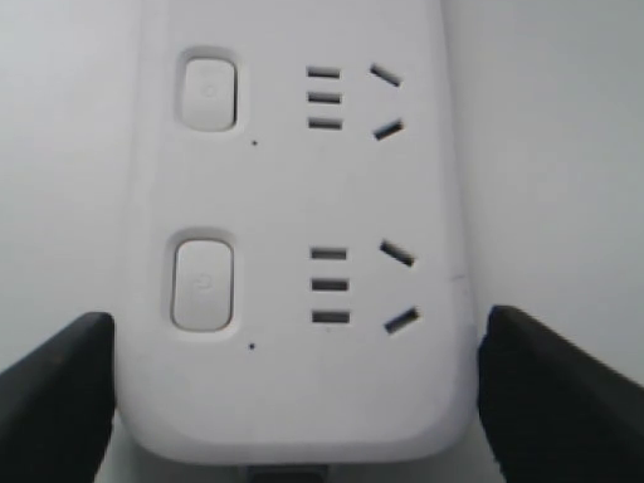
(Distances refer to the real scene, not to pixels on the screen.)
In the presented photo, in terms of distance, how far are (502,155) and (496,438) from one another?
0.350ft

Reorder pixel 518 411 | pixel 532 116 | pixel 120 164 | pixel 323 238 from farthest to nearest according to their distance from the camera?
1. pixel 532 116
2. pixel 120 164
3. pixel 323 238
4. pixel 518 411

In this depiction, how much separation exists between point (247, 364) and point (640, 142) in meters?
0.135

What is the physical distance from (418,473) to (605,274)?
73 mm

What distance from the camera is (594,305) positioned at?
16.6 centimetres

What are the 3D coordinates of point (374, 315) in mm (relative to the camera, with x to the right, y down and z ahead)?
(10, 14, 122)

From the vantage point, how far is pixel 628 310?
0.548 feet

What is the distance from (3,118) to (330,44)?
0.082 metres

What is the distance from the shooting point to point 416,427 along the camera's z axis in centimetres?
11.6

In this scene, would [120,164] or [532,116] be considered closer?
[120,164]

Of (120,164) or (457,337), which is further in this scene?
(120,164)

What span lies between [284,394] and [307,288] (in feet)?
0.066

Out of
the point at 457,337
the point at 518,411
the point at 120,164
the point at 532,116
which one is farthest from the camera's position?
the point at 532,116

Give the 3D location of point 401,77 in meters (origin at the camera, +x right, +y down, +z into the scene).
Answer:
(0.018, -0.037, 0.140)

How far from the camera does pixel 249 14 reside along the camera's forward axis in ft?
0.450

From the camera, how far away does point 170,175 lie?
123 millimetres

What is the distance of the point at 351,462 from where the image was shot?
0.115 metres

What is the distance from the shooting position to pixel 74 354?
0.100 meters

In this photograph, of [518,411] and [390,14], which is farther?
[390,14]

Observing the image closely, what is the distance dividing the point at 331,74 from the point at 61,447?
0.095 m

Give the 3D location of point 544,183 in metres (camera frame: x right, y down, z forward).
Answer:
(0.061, -0.016, 0.173)

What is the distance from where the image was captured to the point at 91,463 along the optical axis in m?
0.067

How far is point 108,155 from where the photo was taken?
151 mm
